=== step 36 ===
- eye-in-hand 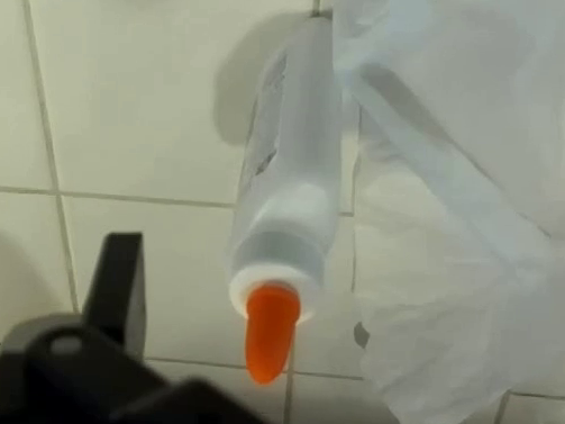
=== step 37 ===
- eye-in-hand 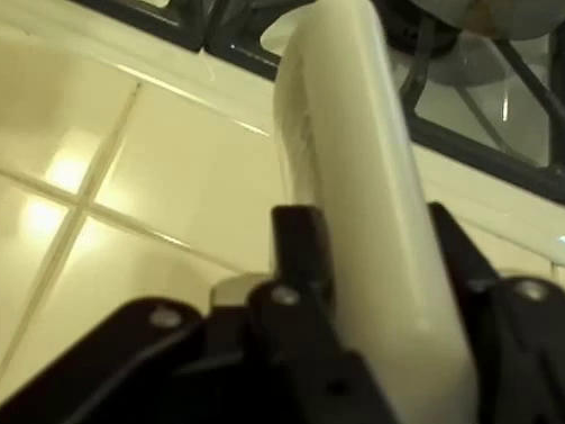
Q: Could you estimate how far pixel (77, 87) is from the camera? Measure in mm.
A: Roughly 380 millimeters
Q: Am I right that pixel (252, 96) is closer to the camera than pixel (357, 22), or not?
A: Nope
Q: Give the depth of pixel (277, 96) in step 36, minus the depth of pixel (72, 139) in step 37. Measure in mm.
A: -86 millimeters
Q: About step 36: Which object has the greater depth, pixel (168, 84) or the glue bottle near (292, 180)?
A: Pixel (168, 84)
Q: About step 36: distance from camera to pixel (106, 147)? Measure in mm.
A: Roughly 353 millimeters
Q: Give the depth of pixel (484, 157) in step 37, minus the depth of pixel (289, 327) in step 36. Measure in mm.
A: 238 millimeters
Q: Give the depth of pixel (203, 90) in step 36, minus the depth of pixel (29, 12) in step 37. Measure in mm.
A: -76 millimeters
